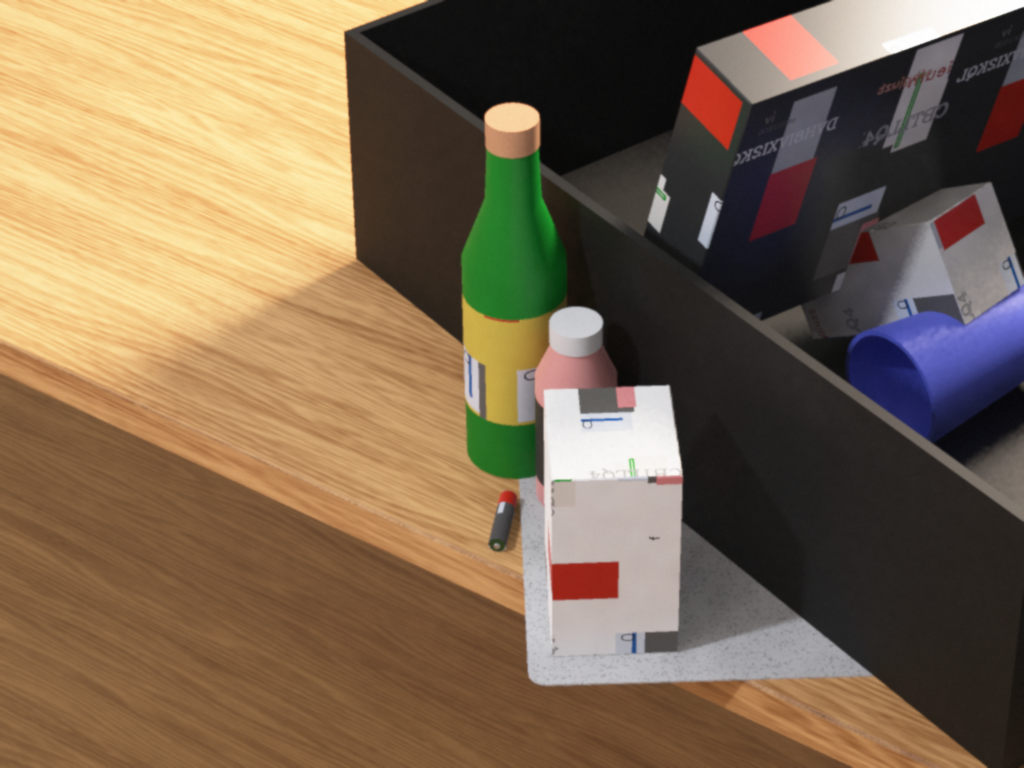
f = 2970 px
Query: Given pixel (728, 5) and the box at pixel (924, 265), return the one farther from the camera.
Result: It's pixel (728, 5).
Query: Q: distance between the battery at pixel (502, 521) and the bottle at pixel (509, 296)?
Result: I'd say 0.13 m.
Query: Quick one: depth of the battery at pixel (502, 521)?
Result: Maybe 1.70 m.
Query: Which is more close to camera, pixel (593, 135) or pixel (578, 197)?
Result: Looks like pixel (578, 197).
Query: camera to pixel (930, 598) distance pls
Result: Depth: 1.53 m.
